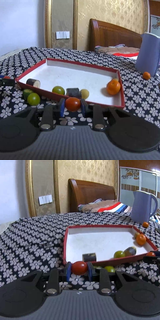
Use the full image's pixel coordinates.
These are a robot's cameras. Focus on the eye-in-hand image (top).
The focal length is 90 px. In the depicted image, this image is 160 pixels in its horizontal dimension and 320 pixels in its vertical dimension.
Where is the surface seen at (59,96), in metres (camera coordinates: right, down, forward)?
(-0.049, 0.039, 0.211)

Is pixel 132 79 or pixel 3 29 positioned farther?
pixel 3 29

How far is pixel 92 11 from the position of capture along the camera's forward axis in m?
1.067

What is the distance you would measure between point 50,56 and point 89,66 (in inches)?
12.51

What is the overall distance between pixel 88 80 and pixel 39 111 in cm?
25.5

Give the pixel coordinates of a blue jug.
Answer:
(151, 54)

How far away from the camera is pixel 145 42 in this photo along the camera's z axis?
0.381 m

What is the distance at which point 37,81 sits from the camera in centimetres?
25.1

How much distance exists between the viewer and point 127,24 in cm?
151.4

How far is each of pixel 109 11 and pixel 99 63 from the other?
1.339 meters

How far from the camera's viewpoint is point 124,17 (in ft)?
4.606

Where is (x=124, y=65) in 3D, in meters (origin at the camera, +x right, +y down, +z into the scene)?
(0.266, -0.086, 0.500)

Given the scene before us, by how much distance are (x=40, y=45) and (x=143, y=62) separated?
109.4 cm

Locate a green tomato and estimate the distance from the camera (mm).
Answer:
[33,99], 199 mm

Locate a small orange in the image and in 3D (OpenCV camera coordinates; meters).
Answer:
(146, 75), at (0.325, -0.018, 0.361)

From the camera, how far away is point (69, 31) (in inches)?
40.72

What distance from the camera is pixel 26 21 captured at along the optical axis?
30.33 inches

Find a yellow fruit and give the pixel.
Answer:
[85, 94]

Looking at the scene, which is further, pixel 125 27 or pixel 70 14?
pixel 125 27

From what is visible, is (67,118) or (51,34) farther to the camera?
(51,34)

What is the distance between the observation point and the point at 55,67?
0.391 metres
